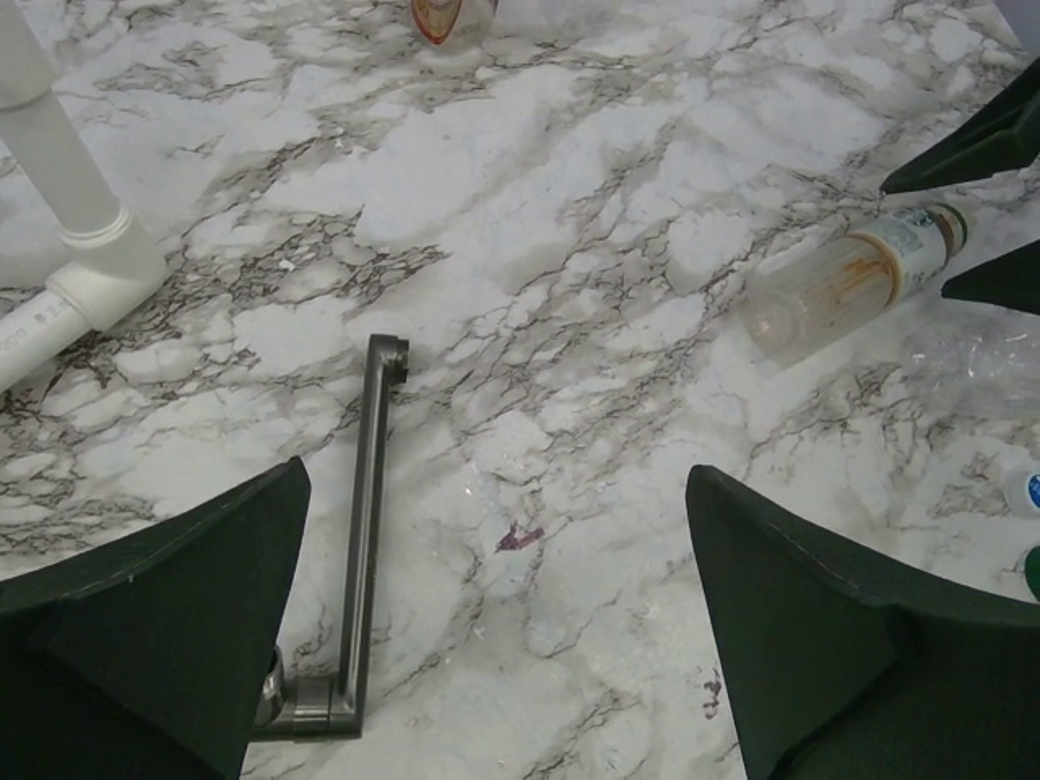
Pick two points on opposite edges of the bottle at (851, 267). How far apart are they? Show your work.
Physical size ≈ 5.3 cm
Opposite edges: (836, 240), (878, 314)
Apparent size = √((878 - 836)² + (314 - 240)²) = 85 px
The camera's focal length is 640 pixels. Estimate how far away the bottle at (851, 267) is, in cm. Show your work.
Distance = focal length × physical size / apparent size = 640 × 5.3 / 85 = 39.9 cm
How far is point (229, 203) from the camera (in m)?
0.359
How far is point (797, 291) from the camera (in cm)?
37.3
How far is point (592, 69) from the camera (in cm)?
44.2
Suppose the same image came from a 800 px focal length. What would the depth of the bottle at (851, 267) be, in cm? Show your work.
Distance = focal length × physical size / apparent size = 800 × 5.3 / 85 = 49.9 cm
